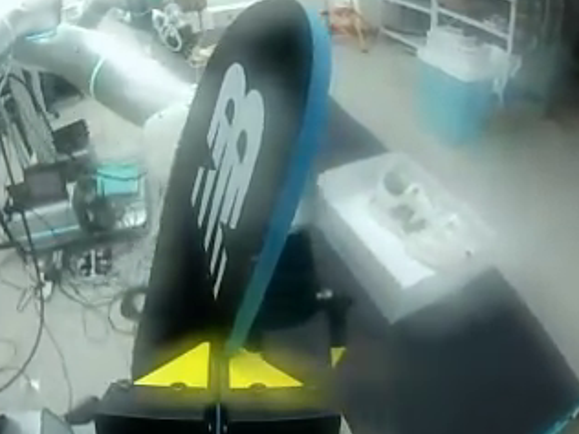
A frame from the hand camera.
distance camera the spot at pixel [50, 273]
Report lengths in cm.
175.6
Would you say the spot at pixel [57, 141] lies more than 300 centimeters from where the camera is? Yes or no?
no
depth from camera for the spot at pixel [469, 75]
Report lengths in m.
2.289
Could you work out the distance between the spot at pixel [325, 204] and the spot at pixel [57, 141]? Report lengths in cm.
199.1
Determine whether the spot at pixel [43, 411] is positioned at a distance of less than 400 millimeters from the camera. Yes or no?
no
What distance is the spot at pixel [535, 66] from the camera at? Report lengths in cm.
292.0
